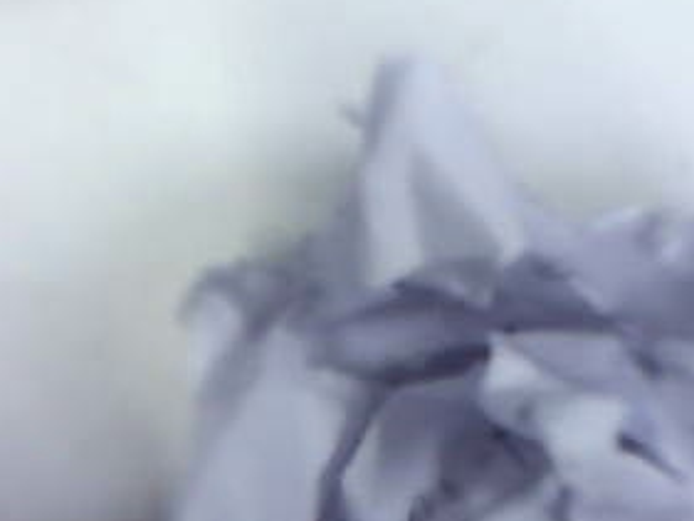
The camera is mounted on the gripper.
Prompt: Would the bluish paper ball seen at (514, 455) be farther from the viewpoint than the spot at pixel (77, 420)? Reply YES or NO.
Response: NO

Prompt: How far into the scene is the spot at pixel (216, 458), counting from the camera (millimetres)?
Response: 117 millimeters

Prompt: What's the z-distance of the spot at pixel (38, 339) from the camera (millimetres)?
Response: 145 millimeters

